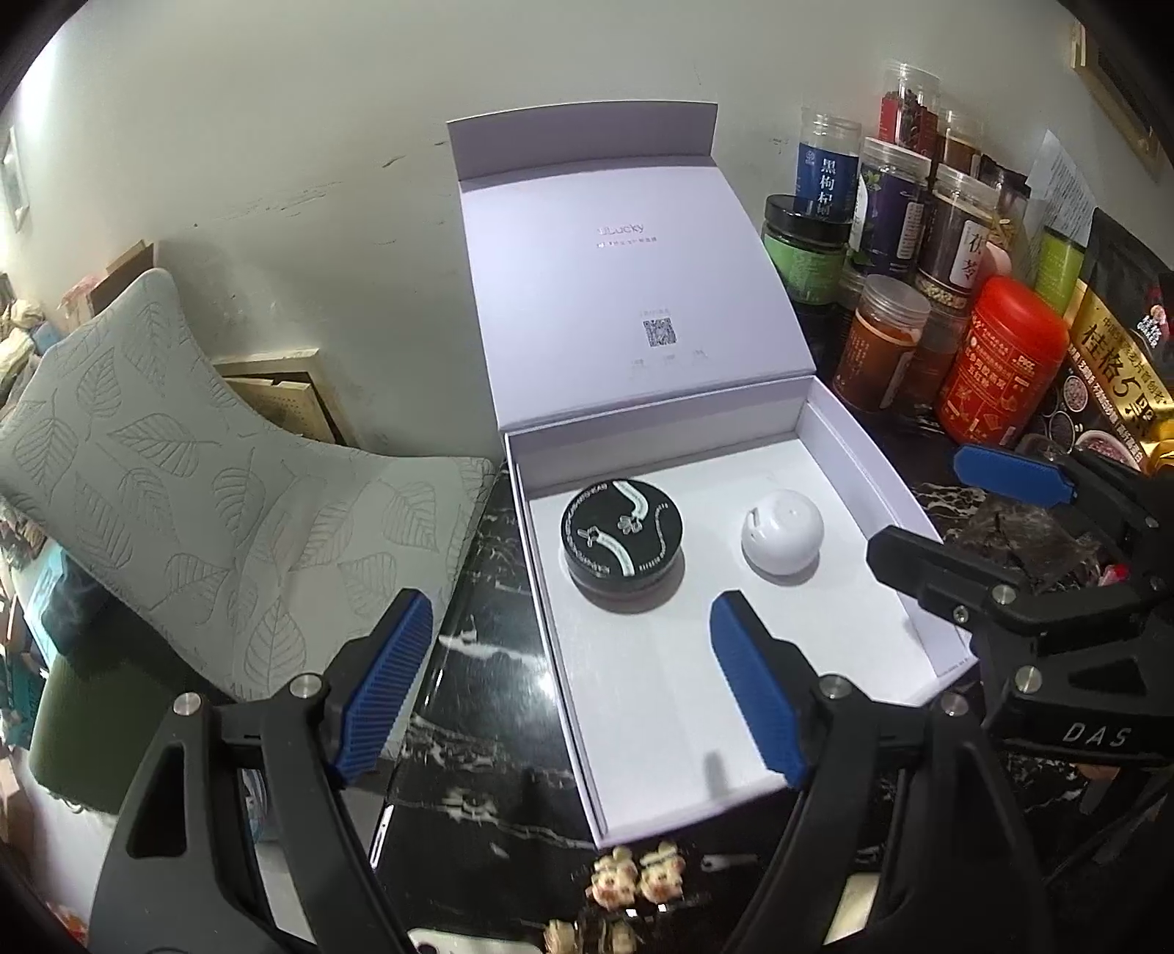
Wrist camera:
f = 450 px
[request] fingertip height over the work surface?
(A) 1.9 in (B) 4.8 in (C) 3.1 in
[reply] B
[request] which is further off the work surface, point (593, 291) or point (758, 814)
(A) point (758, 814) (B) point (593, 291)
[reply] B
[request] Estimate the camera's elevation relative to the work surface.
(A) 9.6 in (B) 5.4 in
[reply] A
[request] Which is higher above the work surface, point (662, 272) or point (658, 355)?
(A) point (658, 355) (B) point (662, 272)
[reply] B
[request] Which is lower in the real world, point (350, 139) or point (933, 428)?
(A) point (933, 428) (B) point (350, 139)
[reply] A
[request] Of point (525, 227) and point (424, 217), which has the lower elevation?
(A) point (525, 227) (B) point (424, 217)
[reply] B
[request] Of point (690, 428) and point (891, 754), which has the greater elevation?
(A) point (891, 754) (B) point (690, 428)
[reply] A
